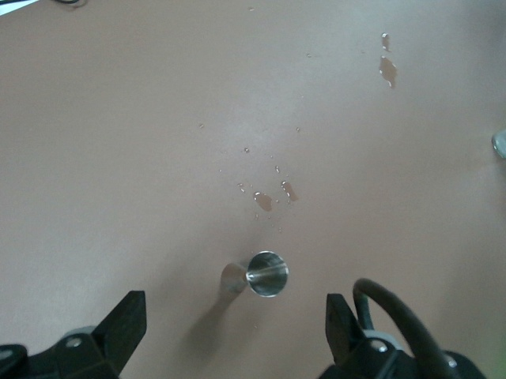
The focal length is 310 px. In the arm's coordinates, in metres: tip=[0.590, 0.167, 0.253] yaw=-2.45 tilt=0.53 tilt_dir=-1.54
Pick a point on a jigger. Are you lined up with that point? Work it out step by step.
Jigger: pixel (258, 279)
Where the gripper would land: (180, 302)
Offset right in the image ≈ 0.070 m
Offset up in the image ≈ 0.023 m
Image right, in the arm's axes = (cos(yaw), sin(yaw)) = (cos(-2.45), sin(-2.45)) = (-0.770, -0.638)
Image up, in the arm's axes = (-sin(yaw), cos(yaw)) = (0.638, -0.770)
Move = offset right · image right + offset up · image up = 0.070 · (-0.770, -0.638) + 0.023 · (0.638, -0.770) = (-0.039, -0.062) m
New position = tip + move = (0.590, 0.167) + (-0.039, -0.062) = (0.551, 0.105) m
Distance to move = √((-0.039)² + (-0.062)²) = 0.073 m
Lined up (within 0.02 m)? 0.073 ≥ 0.02, so no
